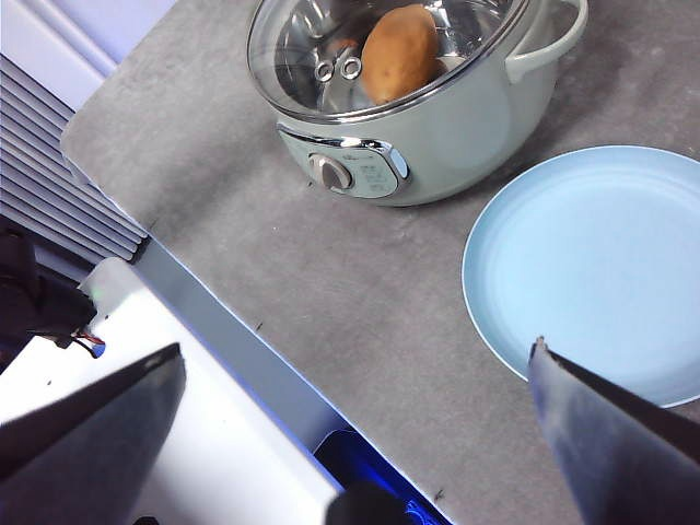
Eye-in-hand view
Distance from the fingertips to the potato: 33.7 centimetres.
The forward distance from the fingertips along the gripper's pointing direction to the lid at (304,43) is 39.1 centimetres.
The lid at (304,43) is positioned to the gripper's left.
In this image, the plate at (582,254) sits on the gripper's right.
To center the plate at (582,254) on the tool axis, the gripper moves 17.0 centimetres right and 5.9 centimetres down.
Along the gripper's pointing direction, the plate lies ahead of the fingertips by 23.6 centimetres.
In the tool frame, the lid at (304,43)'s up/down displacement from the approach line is 9.5 centimetres up.
